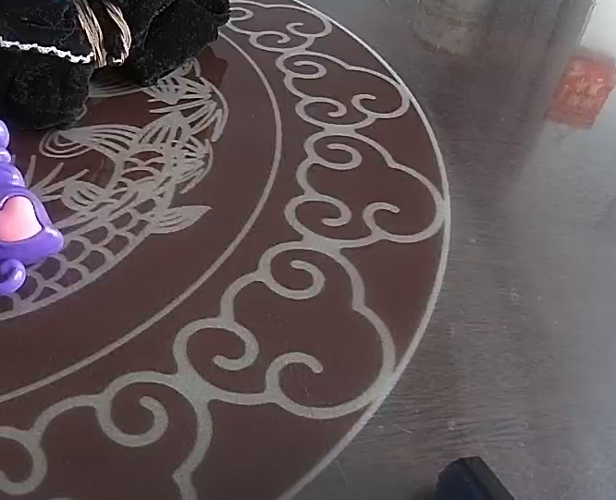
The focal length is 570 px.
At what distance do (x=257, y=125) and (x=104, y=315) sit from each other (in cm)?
8.7

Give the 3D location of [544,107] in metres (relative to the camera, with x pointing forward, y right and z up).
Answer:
(0.230, 0.106, 0.062)

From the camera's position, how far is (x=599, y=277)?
16.7cm

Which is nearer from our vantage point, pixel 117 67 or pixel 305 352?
pixel 305 352

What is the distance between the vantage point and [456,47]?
252mm

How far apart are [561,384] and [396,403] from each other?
0.161 feet

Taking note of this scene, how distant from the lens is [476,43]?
25.9cm

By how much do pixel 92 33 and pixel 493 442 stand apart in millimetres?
162

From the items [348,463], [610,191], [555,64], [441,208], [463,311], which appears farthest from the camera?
[555,64]

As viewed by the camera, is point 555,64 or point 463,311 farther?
point 555,64

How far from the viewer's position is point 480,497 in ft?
0.304

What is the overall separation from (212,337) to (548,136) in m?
0.162

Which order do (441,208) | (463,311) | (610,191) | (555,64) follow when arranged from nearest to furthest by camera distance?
(463,311) < (441,208) < (610,191) < (555,64)

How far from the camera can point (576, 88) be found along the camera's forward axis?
25.1 centimetres

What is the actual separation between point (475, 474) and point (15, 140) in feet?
0.542

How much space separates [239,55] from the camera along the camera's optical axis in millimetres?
217

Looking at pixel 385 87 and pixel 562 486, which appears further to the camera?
pixel 385 87

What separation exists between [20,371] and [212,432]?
1.85 inches

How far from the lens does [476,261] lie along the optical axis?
162mm

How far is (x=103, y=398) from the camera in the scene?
11.6cm

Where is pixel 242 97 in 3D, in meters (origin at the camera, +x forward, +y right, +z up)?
(0.197, -0.022, 0.054)

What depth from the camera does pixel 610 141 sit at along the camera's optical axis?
8.82 inches

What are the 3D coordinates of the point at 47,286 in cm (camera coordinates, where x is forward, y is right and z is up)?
(13.3, -6.5, -0.9)
